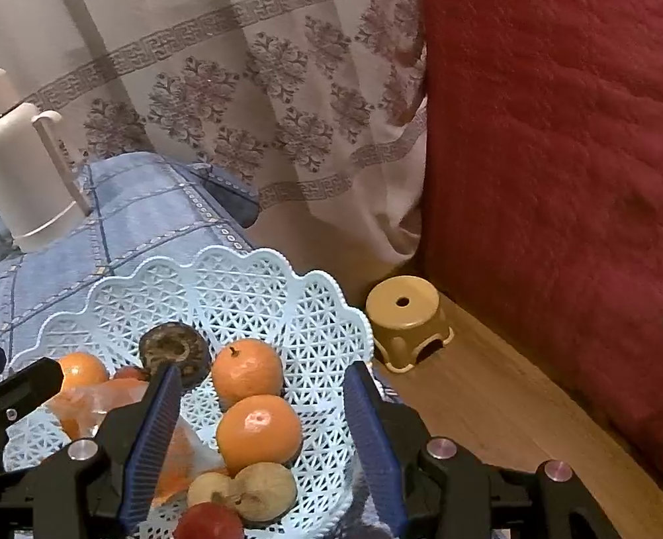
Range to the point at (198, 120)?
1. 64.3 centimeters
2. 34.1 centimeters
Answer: 1
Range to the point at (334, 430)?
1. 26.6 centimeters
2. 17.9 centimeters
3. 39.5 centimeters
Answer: 2
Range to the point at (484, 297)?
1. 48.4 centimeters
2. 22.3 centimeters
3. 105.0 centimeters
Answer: 3
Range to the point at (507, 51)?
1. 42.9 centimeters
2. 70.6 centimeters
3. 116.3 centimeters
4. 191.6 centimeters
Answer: 2
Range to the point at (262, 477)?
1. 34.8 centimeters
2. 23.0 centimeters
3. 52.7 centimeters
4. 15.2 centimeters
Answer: 4
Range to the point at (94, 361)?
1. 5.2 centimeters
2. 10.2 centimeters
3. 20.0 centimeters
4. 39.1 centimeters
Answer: 3
